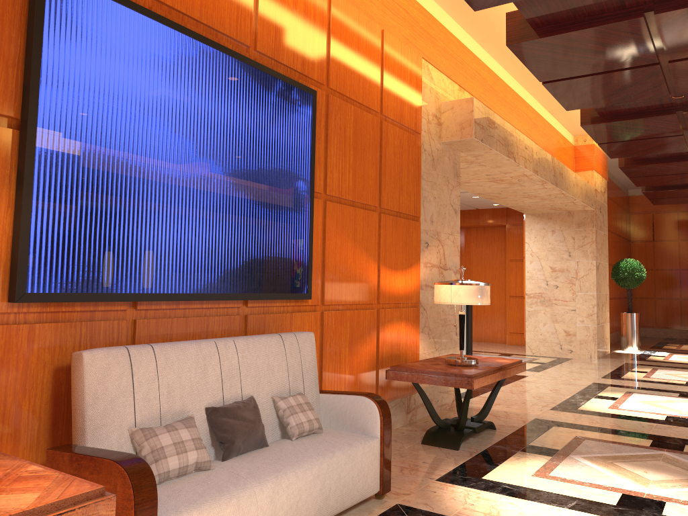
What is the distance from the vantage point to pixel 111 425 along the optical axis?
8.05 feet

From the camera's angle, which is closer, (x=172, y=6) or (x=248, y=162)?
(x=172, y=6)

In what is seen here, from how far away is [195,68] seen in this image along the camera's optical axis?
323 centimetres

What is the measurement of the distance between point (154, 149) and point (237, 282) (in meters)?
0.91

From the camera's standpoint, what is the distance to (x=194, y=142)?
3.21 m

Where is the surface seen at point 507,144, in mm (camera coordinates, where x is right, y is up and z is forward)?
(1891, 1033, 6881)

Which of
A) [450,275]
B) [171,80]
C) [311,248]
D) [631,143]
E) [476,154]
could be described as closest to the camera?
[171,80]

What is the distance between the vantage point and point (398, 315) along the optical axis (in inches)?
205

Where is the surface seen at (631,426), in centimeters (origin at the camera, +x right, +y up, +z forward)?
(263, -176, 543)

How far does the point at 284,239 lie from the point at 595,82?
3.86m

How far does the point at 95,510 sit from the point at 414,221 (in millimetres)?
4112

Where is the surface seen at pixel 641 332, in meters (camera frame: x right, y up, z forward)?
(8.36, -2.77, 16.70)

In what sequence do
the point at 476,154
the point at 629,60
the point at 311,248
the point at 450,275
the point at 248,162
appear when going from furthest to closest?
the point at 476,154 > the point at 450,275 > the point at 629,60 > the point at 311,248 > the point at 248,162

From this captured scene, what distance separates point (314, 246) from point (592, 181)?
8578 mm

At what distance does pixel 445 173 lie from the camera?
6.24 metres

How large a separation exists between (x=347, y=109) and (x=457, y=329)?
9.58 ft

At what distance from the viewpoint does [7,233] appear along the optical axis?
2.42 metres

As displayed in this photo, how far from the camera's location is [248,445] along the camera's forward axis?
2.92 metres

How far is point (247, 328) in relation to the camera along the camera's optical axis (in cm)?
359

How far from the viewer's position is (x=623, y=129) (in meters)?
7.55

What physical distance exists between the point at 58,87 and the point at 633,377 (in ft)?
28.1

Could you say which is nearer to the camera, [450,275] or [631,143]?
[450,275]

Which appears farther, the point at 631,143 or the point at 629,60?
the point at 631,143
